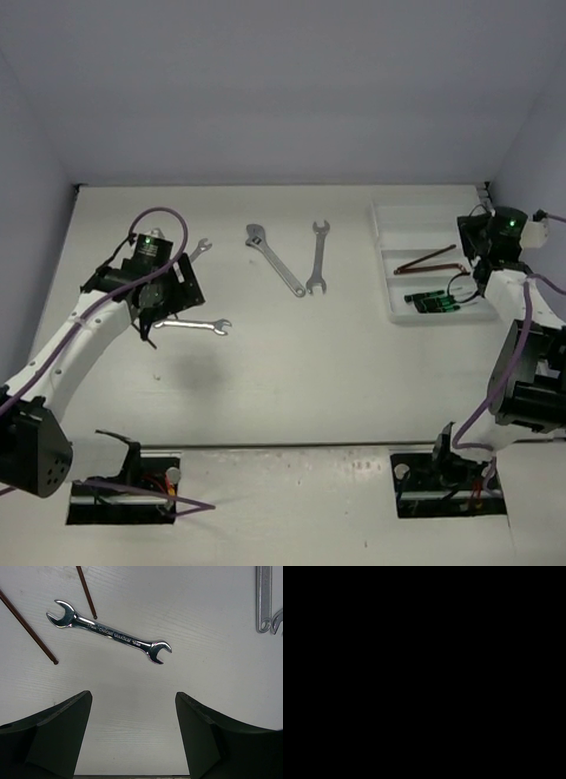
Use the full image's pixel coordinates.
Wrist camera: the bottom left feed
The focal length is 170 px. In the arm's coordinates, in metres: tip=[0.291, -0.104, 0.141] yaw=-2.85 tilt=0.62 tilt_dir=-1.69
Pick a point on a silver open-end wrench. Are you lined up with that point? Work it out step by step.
Silver open-end wrench: at (109, 632)
Spot straight below the gripper: (113, 661)
Offset right in the image ≈ -0.005 m
Offset up in the image ≈ 0.043 m
Image right, in the arm's axes = (cos(yaw), sin(yaw)) = (cos(-2.85), sin(-2.85)) = (-0.958, -0.287)
Image up, in the arm's axes = (-sin(yaw), cos(yaw)) = (0.287, -0.958)
Move = offset right × image right + offset up × image up = -0.005 × (-0.958, -0.287) + 0.043 × (0.287, -0.958) = (0.017, -0.040) m
Goal = tip + move = (0.291, -0.104) + (0.017, -0.040) = (0.308, -0.144) m
Length of the move = √(0.017² + (-0.040)²) = 0.043 m
Lined up (within 0.02 m)? 0.043 ≥ 0.02, so no
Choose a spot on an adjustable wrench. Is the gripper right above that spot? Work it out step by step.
Adjustable wrench: at (264, 599)
Spot straight below the gripper: (113, 661)
Offset right in the image ≈ 0.250 m
Offset up in the image ≈ 0.095 m
Image right, in the arm's axes = (cos(yaw), sin(yaw)) = (cos(-2.85), sin(-2.85)) = (-0.958, -0.287)
Image up, in the arm's axes = (-sin(yaw), cos(yaw)) = (0.287, -0.958)
Move = offset right × image right + offset up × image up = 0.250 × (-0.958, -0.287) + 0.095 × (0.287, -0.958) = (-0.212, -0.163) m
Goal = tip + move = (0.291, -0.104) + (-0.212, -0.163) = (0.079, -0.267) m
Length of the move = √((-0.212)² + (-0.163)²) = 0.267 m
Lined up (within 0.02 m)? 0.267 ≥ 0.02, so no
